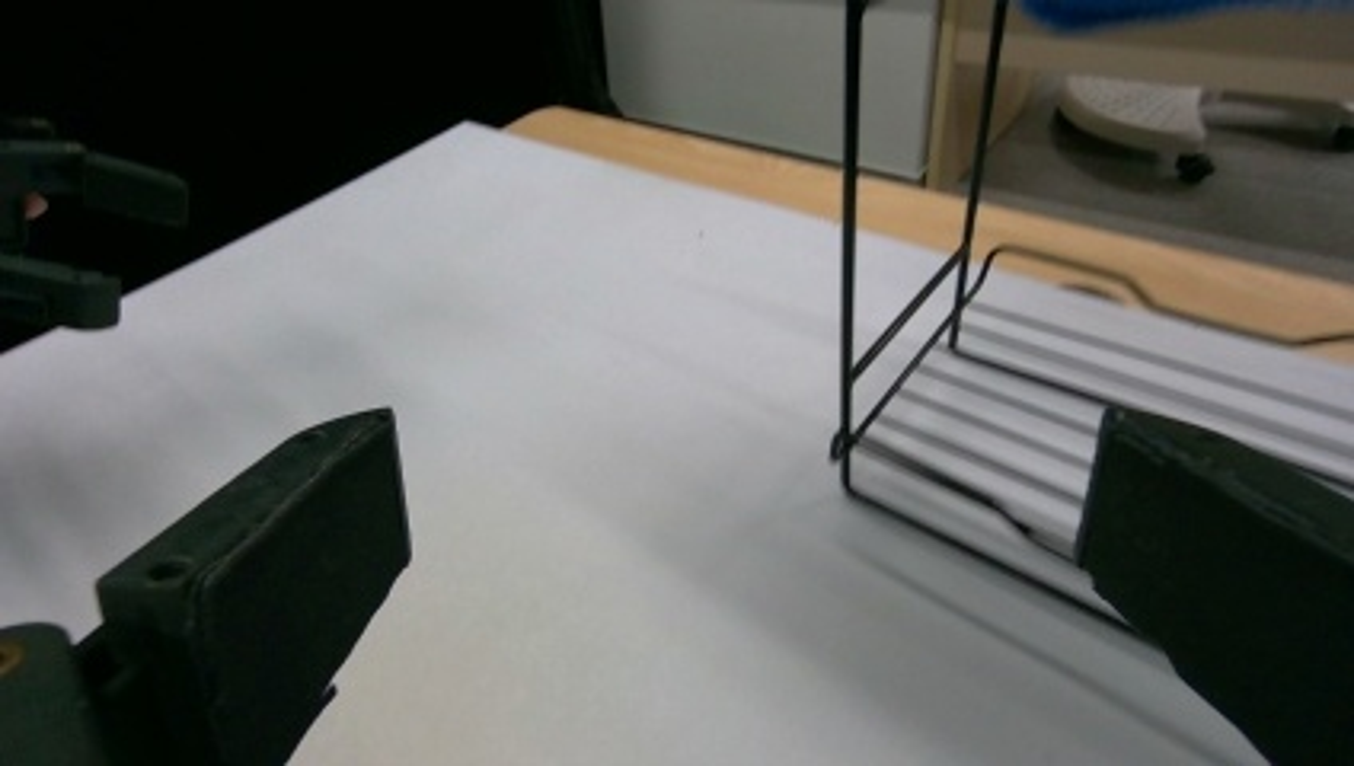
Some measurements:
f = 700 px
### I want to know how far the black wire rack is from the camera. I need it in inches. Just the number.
12.6

